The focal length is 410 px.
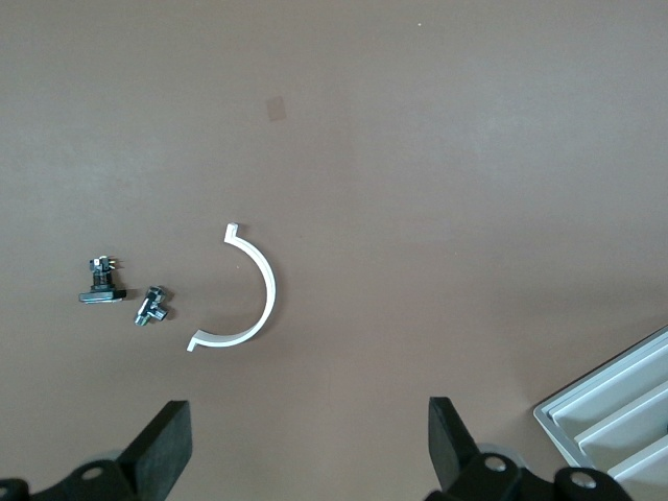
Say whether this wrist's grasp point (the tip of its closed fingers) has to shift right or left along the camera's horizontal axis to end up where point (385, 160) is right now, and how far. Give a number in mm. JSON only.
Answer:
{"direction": "right", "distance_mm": 76}

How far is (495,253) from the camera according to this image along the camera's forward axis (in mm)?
563

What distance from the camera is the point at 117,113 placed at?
21.77 inches

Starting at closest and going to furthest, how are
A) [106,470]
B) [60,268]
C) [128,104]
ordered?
[106,470], [128,104], [60,268]

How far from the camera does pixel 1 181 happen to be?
0.572 meters

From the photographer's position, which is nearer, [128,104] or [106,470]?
[106,470]

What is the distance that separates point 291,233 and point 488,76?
33.6cm

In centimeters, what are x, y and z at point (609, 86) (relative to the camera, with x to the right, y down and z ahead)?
(35.6, -22.1, 52.4)

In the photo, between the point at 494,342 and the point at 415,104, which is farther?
the point at 494,342

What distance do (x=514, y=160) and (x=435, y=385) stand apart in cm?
33.8

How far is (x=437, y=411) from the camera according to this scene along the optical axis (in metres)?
0.138

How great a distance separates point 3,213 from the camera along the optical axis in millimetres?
579

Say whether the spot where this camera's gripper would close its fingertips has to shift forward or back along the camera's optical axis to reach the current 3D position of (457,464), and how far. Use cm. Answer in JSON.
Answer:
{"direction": "back", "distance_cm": 5.1}

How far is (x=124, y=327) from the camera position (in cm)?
59.8

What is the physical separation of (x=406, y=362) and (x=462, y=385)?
91 millimetres

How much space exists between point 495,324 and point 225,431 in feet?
1.426

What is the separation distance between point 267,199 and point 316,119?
12.8 cm

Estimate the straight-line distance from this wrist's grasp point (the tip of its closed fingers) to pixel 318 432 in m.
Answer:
0.494

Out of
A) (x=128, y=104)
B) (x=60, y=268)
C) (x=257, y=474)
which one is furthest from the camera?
(x=257, y=474)

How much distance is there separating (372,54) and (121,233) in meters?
0.427

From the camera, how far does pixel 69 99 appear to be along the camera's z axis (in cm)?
55.2

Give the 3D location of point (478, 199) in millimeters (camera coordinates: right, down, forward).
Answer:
(193, -76, 553)

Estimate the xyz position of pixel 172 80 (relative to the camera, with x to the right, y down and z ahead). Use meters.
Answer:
(-0.223, -0.236, 0.544)

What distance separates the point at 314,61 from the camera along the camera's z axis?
53.4cm

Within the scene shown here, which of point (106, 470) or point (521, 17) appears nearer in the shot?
point (106, 470)

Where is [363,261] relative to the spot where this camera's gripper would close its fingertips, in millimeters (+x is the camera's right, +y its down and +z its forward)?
(48, -53, 407)

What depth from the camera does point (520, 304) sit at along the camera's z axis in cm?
57.2
